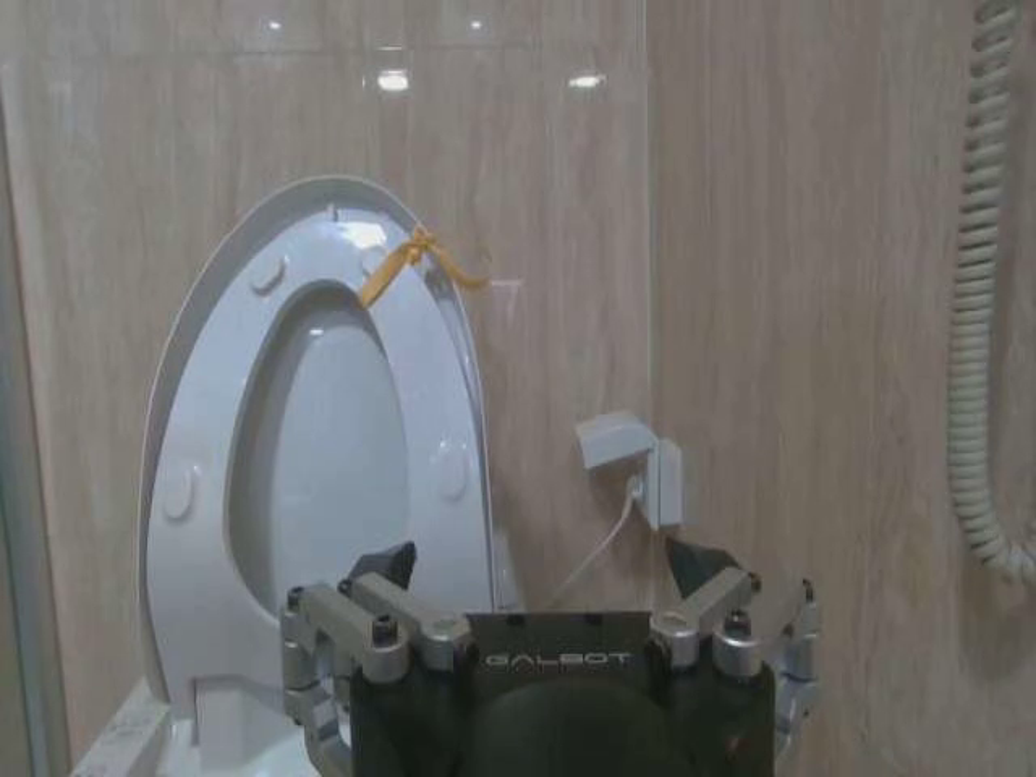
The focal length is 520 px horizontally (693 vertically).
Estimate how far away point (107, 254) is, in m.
0.870
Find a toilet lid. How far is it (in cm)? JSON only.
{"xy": [314, 441], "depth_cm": 63.3}
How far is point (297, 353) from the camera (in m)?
0.628
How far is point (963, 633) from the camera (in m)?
0.338
